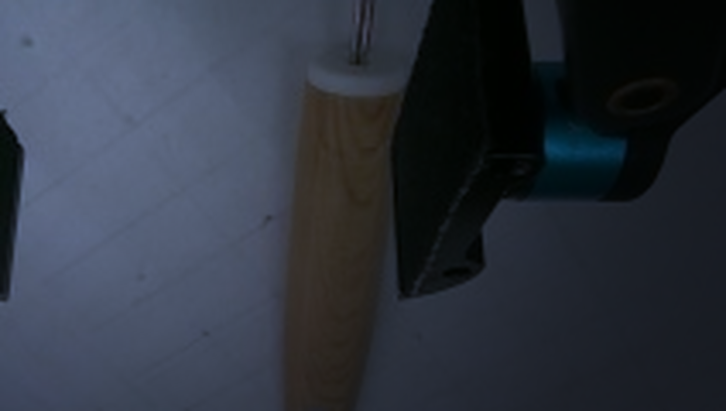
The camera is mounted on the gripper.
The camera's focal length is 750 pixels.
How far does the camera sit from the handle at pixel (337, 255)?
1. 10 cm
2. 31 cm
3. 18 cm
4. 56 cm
3
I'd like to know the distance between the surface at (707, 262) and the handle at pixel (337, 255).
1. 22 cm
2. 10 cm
2
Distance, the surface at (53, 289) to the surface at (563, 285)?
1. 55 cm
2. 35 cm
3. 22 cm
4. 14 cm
4
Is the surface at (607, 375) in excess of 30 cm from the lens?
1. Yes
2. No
2
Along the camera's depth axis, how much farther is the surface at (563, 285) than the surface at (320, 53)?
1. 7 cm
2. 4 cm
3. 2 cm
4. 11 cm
2
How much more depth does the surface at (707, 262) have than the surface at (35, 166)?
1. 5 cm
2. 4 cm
2
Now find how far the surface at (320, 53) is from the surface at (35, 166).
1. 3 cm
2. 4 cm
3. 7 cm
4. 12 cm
3
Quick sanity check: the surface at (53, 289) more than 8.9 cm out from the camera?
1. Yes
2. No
1
